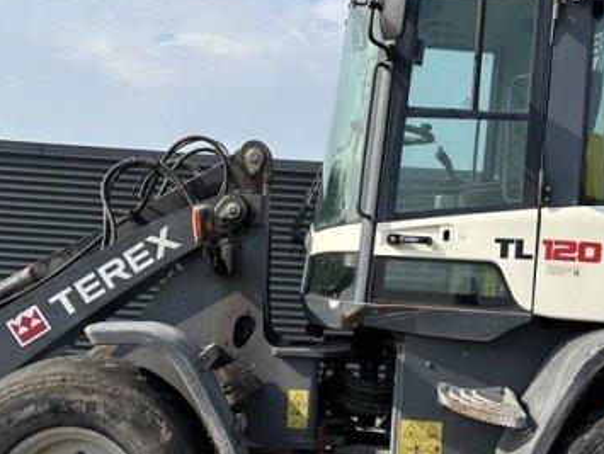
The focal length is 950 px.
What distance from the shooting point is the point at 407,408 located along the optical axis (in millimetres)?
4233

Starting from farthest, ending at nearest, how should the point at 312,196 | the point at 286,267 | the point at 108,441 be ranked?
the point at 286,267, the point at 312,196, the point at 108,441

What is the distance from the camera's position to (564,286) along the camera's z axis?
13.5ft

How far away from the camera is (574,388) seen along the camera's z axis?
3.81m

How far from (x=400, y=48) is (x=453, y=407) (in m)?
1.62

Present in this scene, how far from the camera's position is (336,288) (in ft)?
14.6

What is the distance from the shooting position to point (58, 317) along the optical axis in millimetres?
4535

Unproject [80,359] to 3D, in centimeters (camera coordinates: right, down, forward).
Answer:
(-98, 59, 421)

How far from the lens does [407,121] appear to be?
4.30m

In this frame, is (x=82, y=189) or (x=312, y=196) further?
(x=82, y=189)

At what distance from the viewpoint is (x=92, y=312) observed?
4.55 metres

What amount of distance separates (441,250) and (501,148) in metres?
0.54

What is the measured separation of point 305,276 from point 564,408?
1.64 m

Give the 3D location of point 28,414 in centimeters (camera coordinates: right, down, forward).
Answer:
(-116, 80, 400)

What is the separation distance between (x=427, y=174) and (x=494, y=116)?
394mm

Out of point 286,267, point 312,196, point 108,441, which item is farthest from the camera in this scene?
point 286,267

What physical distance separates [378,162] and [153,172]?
4.18 ft

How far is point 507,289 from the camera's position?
164 inches

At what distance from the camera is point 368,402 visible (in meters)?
4.65

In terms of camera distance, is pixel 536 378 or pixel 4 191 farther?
pixel 4 191

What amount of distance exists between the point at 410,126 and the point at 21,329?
2063 millimetres

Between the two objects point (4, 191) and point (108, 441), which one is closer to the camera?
point (108, 441)

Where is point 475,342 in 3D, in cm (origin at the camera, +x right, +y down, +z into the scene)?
(79, 52, 424)
